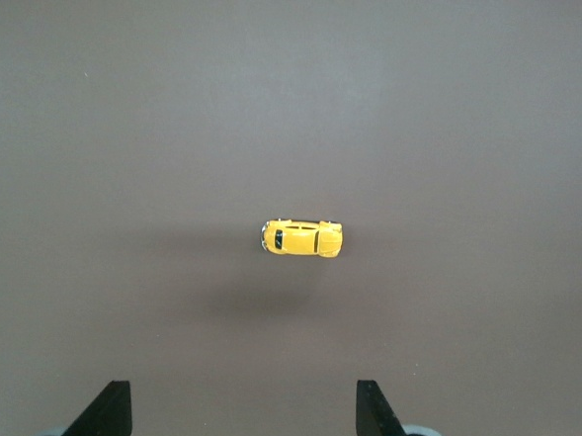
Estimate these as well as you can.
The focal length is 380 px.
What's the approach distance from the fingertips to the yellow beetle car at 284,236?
13.5 in

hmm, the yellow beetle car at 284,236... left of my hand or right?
Right

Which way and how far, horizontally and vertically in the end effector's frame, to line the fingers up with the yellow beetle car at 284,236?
Right: 1.2 in / up: 1.5 in

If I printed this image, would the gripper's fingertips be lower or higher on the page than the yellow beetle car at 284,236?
Lower

